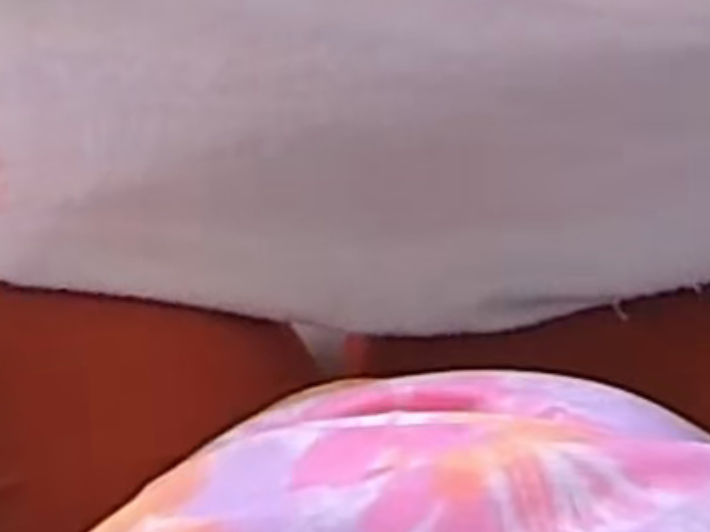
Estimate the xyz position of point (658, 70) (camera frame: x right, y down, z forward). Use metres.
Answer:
(0.138, -0.089, 0.533)

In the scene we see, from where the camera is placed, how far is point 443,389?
17.60 inches

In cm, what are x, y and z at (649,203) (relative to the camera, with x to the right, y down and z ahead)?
(13.9, -3.0, 55.8)

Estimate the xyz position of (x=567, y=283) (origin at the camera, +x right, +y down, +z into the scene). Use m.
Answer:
(0.104, 0.008, 0.582)

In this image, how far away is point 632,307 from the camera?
1.922 ft

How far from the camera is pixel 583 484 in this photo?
36.4 cm

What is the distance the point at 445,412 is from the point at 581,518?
78mm

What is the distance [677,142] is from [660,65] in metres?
0.037

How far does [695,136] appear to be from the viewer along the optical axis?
538 mm

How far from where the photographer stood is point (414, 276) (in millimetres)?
595

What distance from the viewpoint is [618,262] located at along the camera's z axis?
0.571 meters

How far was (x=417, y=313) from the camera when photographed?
1.970ft

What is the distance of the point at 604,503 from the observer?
0.362 meters

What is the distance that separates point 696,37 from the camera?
520 millimetres
